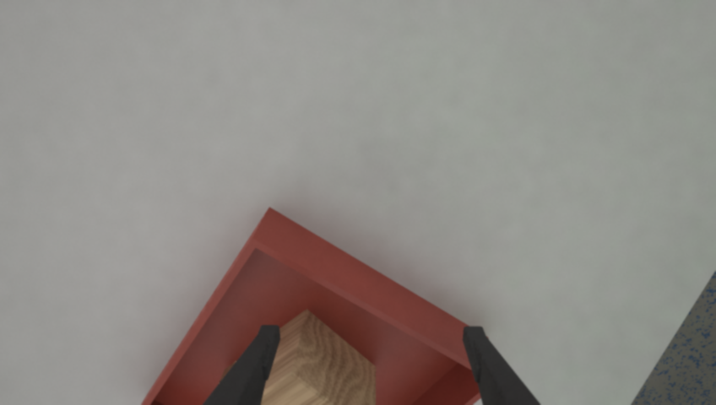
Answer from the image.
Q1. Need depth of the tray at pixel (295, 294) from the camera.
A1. 0.180 m

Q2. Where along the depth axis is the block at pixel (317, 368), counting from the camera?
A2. 0.163 m

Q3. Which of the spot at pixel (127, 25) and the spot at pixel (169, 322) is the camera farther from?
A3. the spot at pixel (169, 322)

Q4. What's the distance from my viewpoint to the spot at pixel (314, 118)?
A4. 0.149 m

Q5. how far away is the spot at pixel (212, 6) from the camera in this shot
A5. 0.134 m

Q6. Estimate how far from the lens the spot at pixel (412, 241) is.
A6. 0.169 m

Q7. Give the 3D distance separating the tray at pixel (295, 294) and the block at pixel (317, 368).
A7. 0.033 m

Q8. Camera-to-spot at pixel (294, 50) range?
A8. 0.139 m

